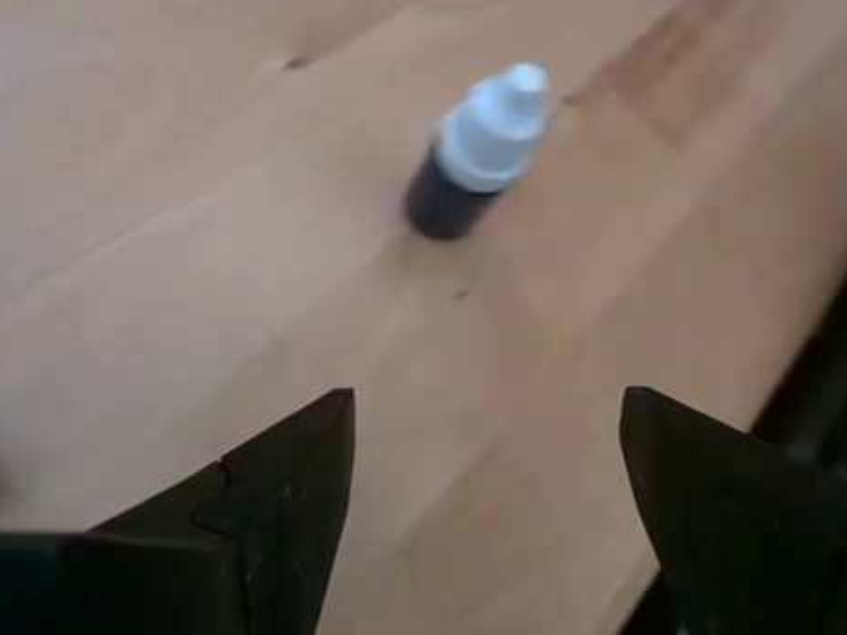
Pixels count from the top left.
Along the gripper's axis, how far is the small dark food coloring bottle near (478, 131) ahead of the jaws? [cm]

1.6 cm

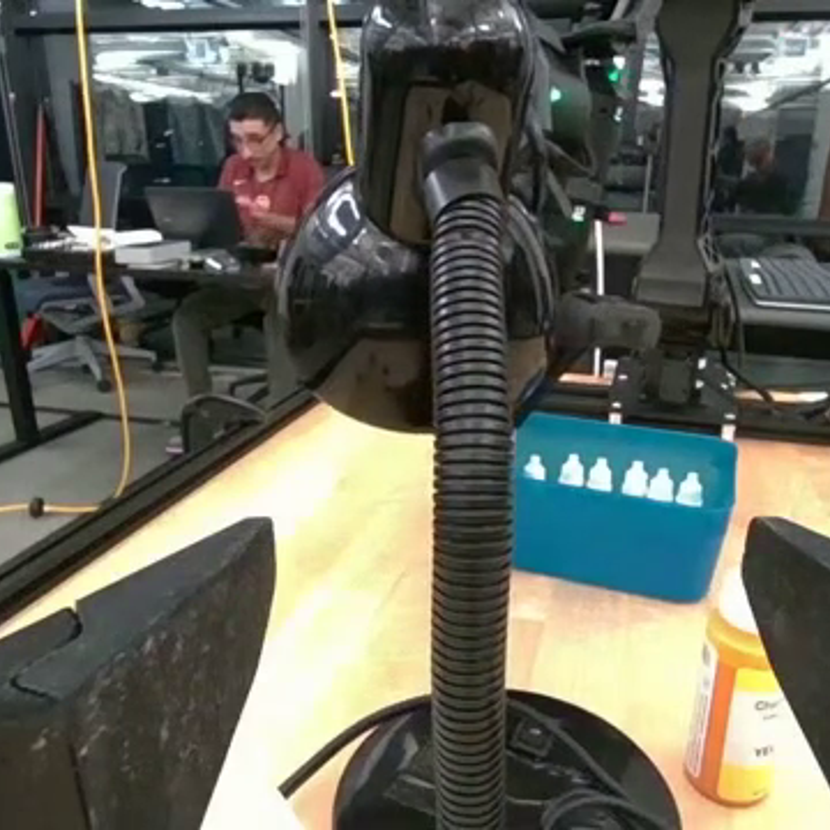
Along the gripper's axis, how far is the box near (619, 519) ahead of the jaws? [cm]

29.8 cm

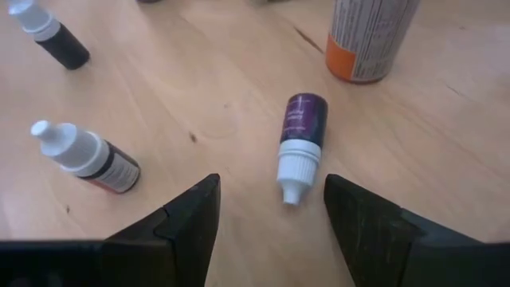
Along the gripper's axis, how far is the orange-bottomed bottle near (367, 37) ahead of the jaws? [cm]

1.9 cm

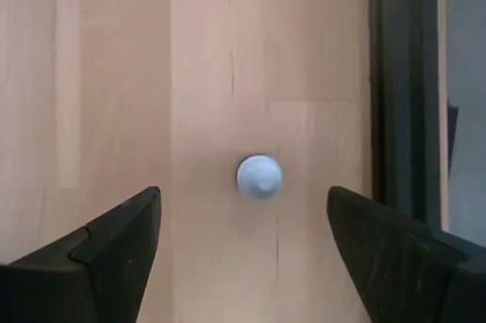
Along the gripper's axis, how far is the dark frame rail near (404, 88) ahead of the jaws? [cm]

4.3 cm

